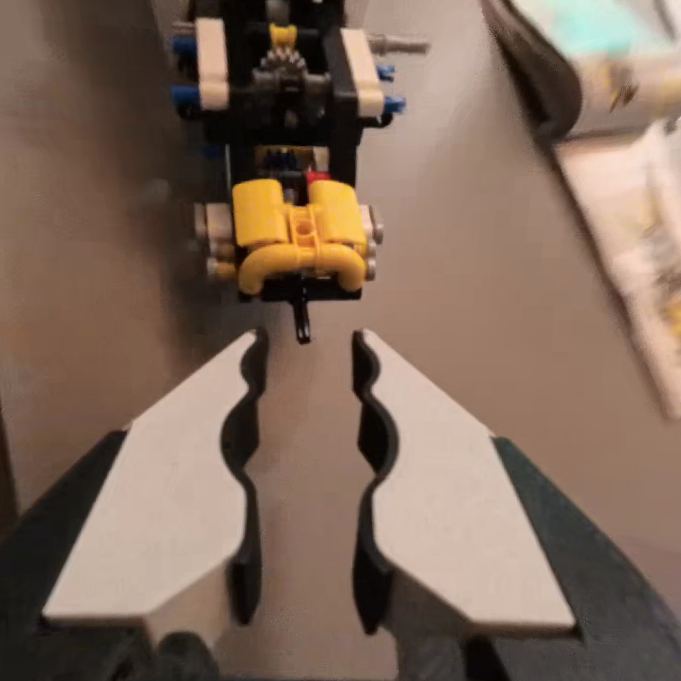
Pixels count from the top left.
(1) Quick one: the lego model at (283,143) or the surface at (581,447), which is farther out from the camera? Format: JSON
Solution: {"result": "surface at (581,447)"}
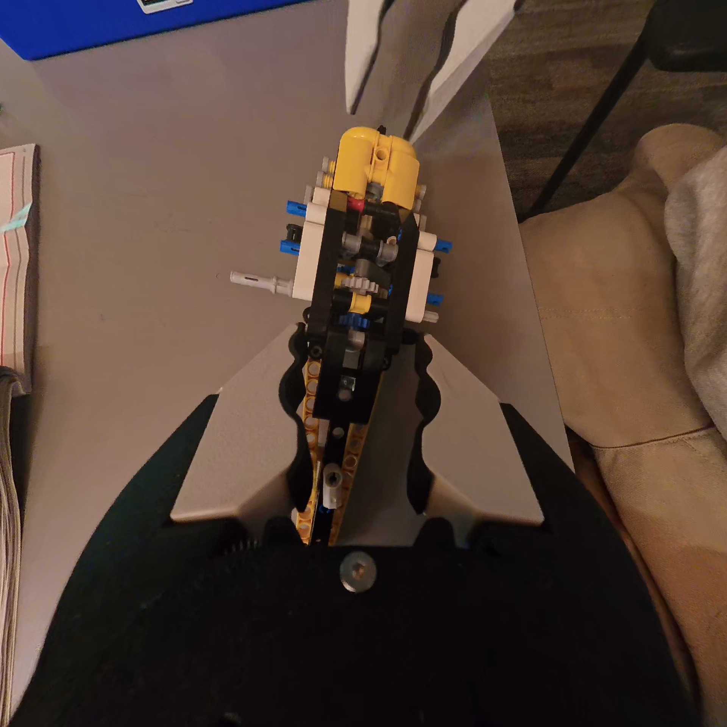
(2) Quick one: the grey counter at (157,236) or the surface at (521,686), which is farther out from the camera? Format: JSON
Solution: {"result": "grey counter at (157,236)"}
